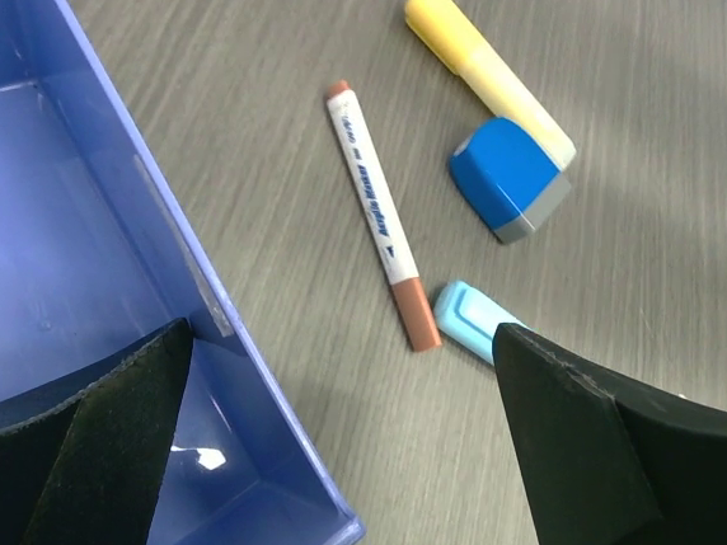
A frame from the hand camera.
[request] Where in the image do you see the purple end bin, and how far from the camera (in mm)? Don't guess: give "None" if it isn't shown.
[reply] (66,281), 157 mm
